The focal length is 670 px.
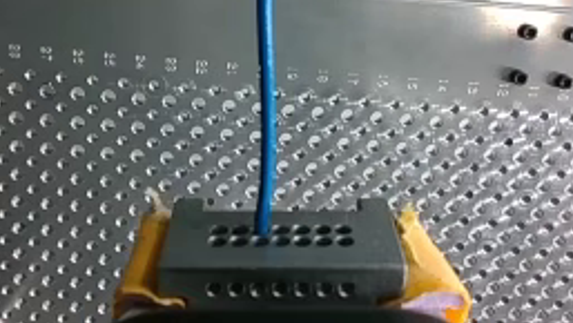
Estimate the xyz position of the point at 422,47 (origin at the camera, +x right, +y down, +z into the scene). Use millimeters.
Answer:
(88, -74, 436)

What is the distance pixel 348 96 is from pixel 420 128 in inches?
2.11

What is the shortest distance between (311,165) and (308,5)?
10.9 cm

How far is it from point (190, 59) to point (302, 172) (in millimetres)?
108

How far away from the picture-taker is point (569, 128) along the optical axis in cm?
45.7

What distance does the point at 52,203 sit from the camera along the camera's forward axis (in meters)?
0.464

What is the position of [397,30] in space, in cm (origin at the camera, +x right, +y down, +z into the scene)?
(7.2, -8.5, 43.1)

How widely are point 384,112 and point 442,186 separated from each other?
0.224 ft

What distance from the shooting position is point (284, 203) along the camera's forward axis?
1.540 ft

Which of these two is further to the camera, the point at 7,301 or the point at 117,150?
the point at 7,301

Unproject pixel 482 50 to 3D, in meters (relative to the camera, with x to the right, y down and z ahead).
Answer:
(0.127, -0.072, 0.438)

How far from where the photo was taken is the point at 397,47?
0.435 m

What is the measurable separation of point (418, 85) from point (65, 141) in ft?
0.782

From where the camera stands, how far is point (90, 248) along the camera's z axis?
0.476 meters

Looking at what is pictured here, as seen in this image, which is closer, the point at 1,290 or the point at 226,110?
the point at 226,110

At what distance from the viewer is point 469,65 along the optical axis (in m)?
0.441

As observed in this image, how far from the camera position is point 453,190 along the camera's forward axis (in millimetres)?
470

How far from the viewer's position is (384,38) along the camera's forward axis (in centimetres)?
43.3

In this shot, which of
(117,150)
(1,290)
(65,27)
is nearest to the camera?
(65,27)

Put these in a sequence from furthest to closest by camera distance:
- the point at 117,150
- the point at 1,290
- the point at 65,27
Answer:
the point at 1,290 → the point at 117,150 → the point at 65,27

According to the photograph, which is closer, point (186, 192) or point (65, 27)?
point (65, 27)

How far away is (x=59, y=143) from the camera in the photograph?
449mm

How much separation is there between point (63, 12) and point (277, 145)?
6.41 inches
